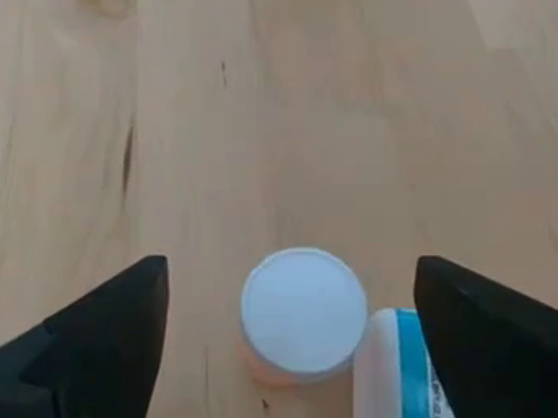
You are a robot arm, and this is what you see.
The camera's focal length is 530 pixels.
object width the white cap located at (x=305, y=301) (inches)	1.0
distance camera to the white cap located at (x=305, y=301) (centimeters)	10.7
